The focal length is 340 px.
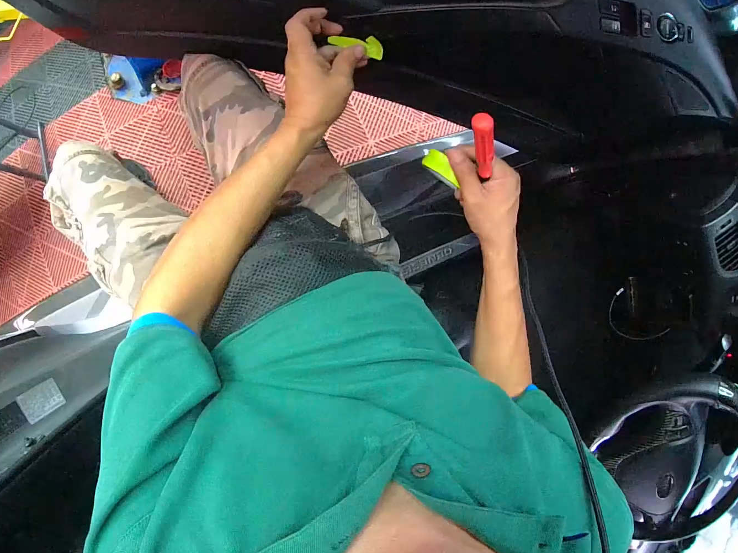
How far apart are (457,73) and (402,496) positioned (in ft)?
2.31

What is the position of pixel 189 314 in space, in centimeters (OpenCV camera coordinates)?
(-16.1, 3.5, 27.4)

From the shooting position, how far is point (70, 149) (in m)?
0.34

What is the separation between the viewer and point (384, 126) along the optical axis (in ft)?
3.38

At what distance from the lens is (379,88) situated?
55.7 centimetres

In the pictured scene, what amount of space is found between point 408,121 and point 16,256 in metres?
1.47

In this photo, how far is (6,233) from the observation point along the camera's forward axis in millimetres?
657

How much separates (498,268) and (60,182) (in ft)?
2.07

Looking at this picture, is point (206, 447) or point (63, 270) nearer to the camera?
point (206, 447)

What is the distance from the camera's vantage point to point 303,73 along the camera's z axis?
29.1 centimetres

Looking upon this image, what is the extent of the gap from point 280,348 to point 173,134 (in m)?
0.92

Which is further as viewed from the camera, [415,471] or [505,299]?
[505,299]

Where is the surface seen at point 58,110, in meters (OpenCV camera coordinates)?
(-1.040, -0.610, 0.692)

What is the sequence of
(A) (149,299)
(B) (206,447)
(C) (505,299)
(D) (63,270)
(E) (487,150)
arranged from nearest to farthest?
(B) (206,447) < (A) (149,299) < (E) (487,150) < (C) (505,299) < (D) (63,270)

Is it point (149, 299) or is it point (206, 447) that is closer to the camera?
point (206, 447)

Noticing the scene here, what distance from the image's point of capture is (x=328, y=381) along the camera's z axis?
0.870ft

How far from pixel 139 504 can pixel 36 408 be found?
360 mm

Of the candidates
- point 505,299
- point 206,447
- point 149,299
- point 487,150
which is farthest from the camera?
point 505,299

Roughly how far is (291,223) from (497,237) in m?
0.23

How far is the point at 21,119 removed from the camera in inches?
24.96

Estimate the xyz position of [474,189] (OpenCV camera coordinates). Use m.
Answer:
(0.121, -0.095, 0.359)

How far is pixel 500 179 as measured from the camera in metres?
0.35

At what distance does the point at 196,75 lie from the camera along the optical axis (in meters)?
0.39
